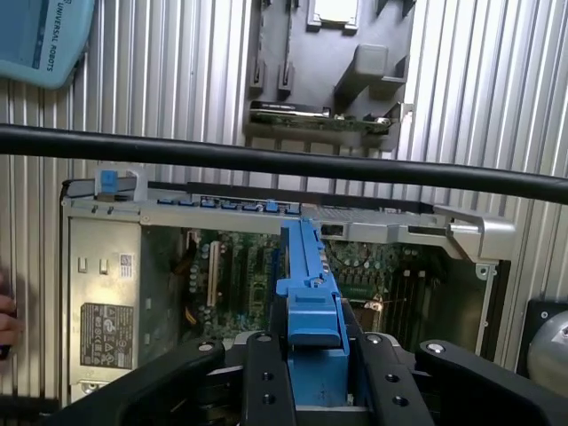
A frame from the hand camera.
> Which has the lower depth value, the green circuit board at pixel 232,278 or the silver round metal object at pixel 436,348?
the silver round metal object
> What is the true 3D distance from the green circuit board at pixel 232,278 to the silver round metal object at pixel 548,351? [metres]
0.453m
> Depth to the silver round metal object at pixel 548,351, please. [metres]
0.485m
